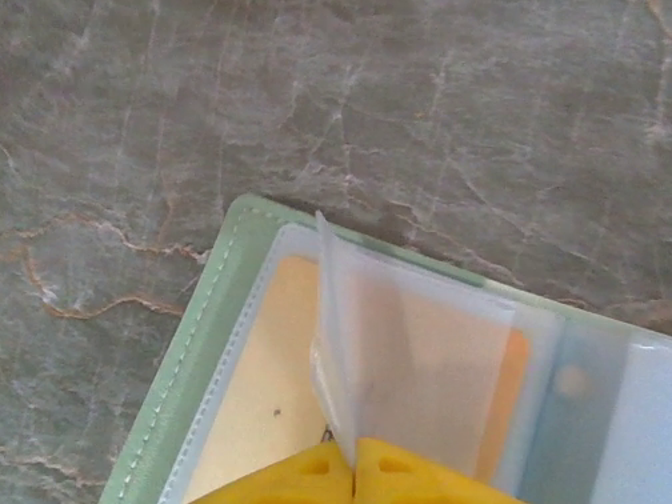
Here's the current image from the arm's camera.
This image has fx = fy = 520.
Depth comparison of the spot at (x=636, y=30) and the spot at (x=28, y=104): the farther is the spot at (x=28, y=104).
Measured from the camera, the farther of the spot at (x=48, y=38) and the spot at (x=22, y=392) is the spot at (x=48, y=38).
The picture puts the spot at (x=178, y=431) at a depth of 114 mm.
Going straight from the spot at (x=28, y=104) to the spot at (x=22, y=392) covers 78 mm.
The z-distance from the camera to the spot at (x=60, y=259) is 132 mm.
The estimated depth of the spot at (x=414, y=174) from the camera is 122 mm.
